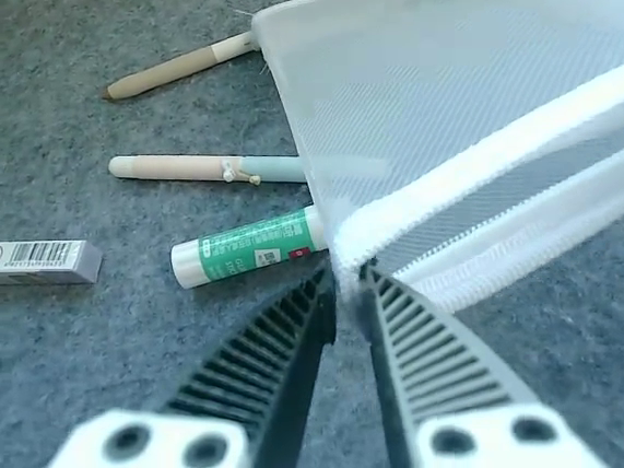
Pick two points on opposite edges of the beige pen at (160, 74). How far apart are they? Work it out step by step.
Physical size ≈ 8.6 cm
Edge pixels: (106, 95), (255, 39)
Size in the image = √((255 − 106)² + (95 − 39)²) = 159 px
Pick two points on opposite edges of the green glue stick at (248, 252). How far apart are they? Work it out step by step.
Physical size ≈ 1.8 cm
Edge pixels: (241, 227), (253, 268)
Size in the image = √((253 − 241)² + (268 − 227)²) = 43 px
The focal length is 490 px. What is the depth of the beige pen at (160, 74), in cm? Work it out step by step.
Depth = focal length × physical size / size in the image = 490 × 8.6 / 159 = 26.5 cm
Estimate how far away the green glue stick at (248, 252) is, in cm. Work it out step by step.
Depth = focal length × physical size / size in the image = 490 × 1.8 / 43 = 20.5 cm
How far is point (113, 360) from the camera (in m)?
0.200
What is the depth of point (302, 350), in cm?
10.0
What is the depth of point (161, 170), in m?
0.235
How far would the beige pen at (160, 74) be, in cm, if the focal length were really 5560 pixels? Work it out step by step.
Depth = focal length × physical size / size in the image = 5560 × 8.6 / 159 = 300.7 cm
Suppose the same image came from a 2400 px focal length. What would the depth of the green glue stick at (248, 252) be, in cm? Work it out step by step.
Depth = focal length × physical size / size in the image = 2400 × 1.8 / 43 = 100.5 cm
